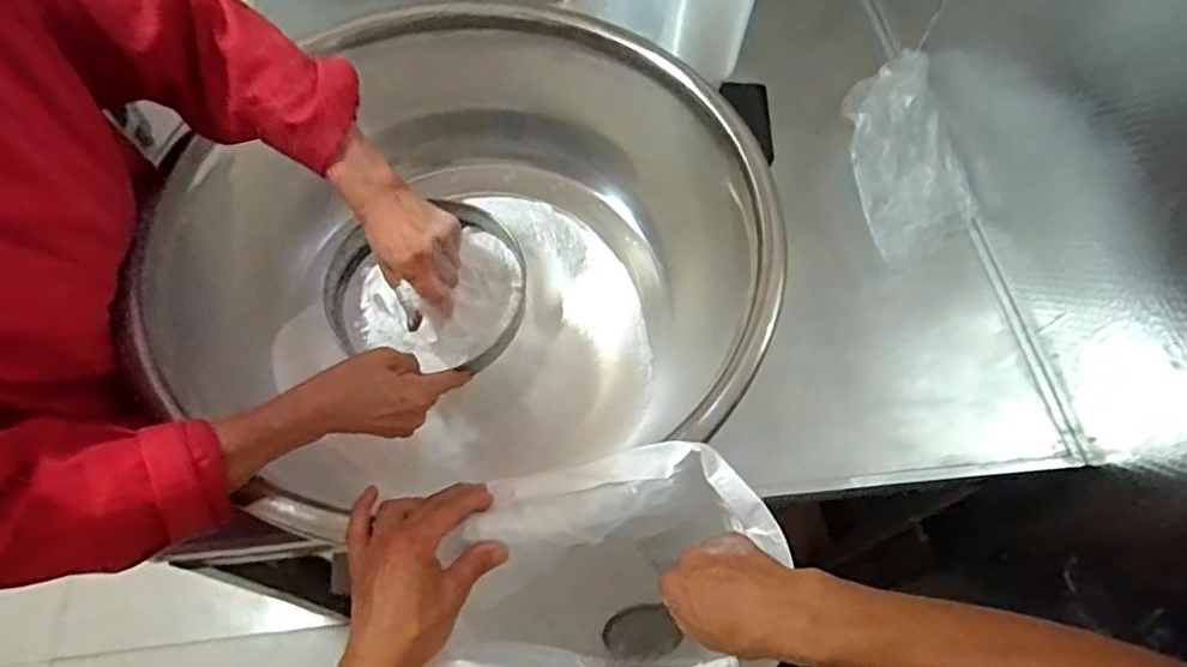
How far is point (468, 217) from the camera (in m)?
0.667
